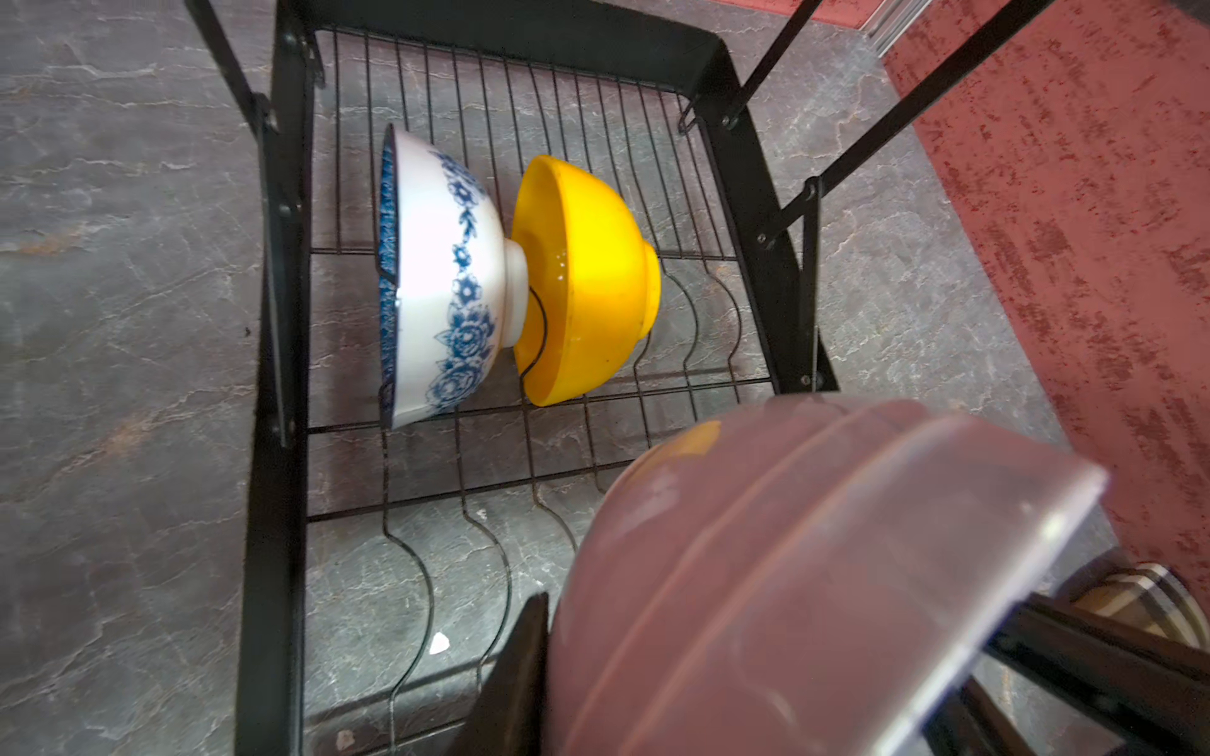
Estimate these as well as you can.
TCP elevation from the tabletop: 5.9 inches
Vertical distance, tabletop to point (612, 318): 4.0 inches
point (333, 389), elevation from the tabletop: 0.0 inches
